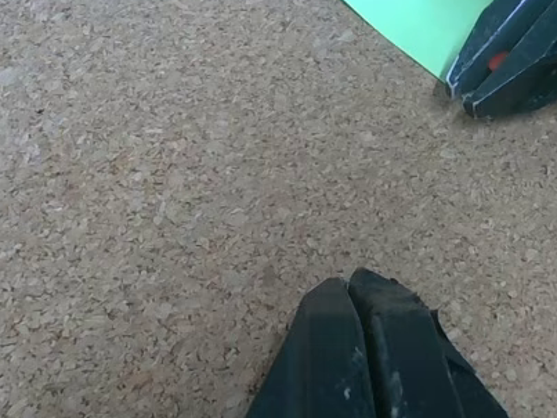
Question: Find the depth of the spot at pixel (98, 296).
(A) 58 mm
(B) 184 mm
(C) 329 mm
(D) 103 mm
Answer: (D)

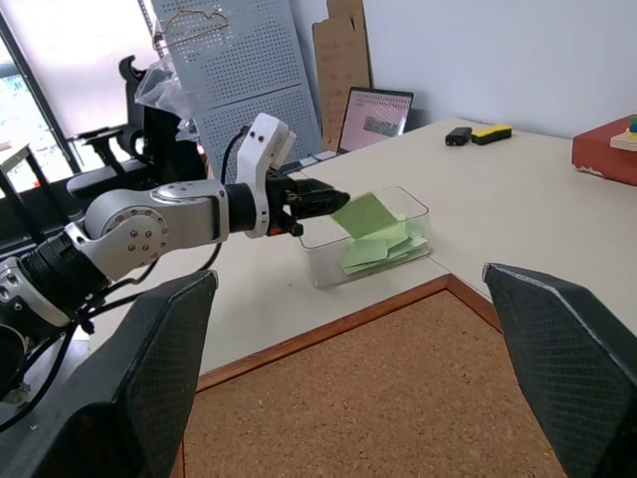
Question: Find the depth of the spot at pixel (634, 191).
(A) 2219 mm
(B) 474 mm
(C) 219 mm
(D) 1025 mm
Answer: (B)

